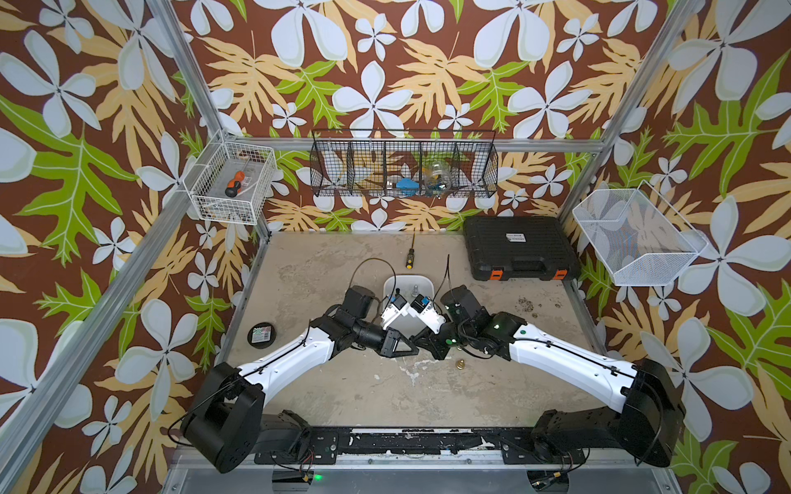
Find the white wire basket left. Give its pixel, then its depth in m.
(225, 155), 0.926 m
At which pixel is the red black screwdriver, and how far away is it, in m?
(233, 187), 0.806 m
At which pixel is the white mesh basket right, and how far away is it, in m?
(642, 241), 0.820 m
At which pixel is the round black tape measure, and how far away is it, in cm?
(261, 335), 93.0 cm
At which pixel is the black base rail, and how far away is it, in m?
(515, 445), 0.759 m
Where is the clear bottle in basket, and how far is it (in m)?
(440, 169), 0.935 m
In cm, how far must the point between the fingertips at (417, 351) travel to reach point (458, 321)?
16.3
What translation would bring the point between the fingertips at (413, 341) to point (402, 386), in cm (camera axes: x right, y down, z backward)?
-2.7, 14.9, -7.6
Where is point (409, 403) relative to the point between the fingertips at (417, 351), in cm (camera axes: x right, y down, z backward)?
-1.5, 16.8, -8.7
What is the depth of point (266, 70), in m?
0.81
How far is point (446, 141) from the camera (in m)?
0.93
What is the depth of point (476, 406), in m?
0.82
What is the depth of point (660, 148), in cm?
76.5
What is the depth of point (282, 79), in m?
0.82
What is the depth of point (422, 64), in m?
0.79
